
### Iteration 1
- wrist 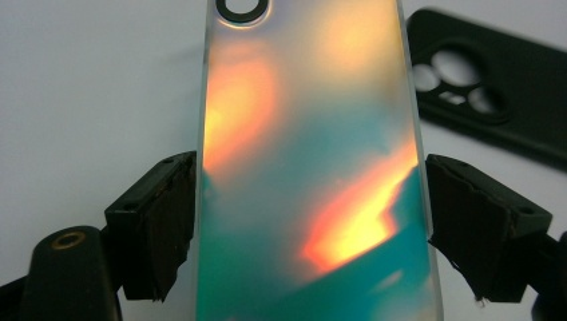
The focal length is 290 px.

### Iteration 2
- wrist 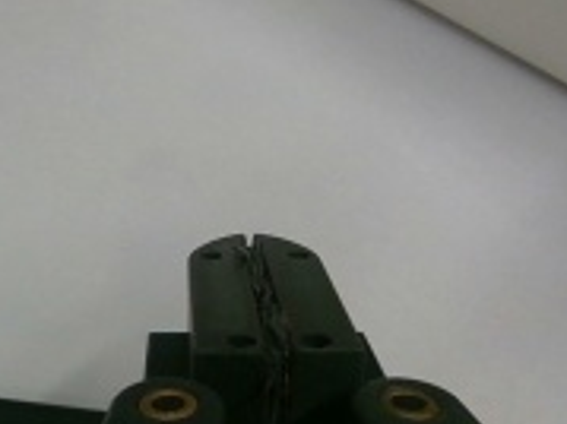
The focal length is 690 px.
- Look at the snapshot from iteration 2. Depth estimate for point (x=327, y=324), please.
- Around 3.4 in
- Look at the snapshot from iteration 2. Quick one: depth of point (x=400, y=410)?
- Around 3.0 in
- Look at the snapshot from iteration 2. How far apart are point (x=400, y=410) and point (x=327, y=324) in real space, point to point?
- Around 0.6 in
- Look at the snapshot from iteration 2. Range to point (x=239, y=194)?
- Around 7.9 in
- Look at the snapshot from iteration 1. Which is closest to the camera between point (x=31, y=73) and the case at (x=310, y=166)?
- The case at (x=310, y=166)
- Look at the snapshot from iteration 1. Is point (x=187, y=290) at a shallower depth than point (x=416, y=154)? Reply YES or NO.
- NO
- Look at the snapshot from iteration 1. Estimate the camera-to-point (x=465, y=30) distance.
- Around 6.6 in
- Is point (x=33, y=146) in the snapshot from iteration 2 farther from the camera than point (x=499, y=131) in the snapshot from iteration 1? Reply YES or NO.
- YES
